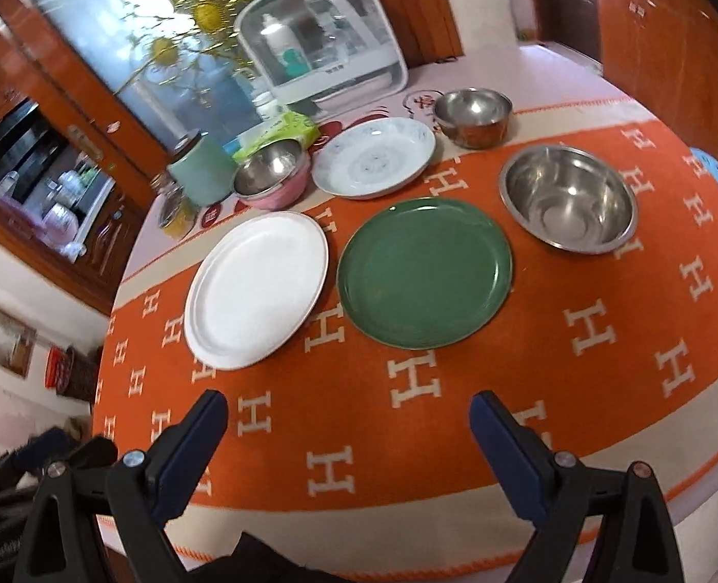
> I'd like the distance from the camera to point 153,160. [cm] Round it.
66 centimeters.
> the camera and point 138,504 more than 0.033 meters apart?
Yes.
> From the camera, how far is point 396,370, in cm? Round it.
28 centimeters.
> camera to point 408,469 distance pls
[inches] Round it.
9 inches.
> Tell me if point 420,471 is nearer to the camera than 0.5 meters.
Yes.
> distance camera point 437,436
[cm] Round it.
23 centimeters.
